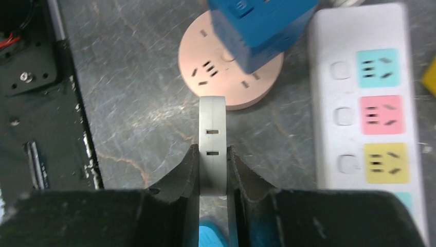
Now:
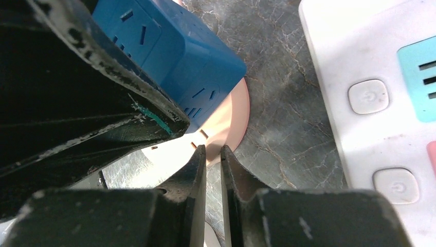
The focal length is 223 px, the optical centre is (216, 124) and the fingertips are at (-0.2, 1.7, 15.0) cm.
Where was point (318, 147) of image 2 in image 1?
[299, 102]
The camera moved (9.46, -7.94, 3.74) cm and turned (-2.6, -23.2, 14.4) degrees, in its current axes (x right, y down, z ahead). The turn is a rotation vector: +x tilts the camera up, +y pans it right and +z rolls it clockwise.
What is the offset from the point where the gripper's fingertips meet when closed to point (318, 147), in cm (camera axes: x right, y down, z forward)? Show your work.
Match in image 1: (299, 102)
Lens distortion: small
Corrected for the turn = (299, 102) rotated by (2.6, 23.2, -14.4) degrees = (415, 44)
Shift in y = 44 - 147 = -103 px
Pixels from centre = 44 - 124 = -80 px
Depth = (focal length * move down - pixels from centre * move ahead) / shift = (223 * (-7.94) - (-80) * 3.74) / (-103) = (-1770.62 - (-299.2)) / (-103) = -1471.42 / (-103) = 14.3 cm
Right of the camera = (x - centre x) * depth / focal length = (318 - 216) * 14.3 / 223 = 6.5 cm
Down from the camera = (y - centre y) * depth / focal length = (147 - 124) * 14.3 / 223 = 1.5 cm
Offset = (right, down, depth) - fingertips = (6.5, 1.5, 14.3) - (-0.2, 1.7, 15.0) = (6.7, -0.2, -0.7) cm
Between the fingers? no
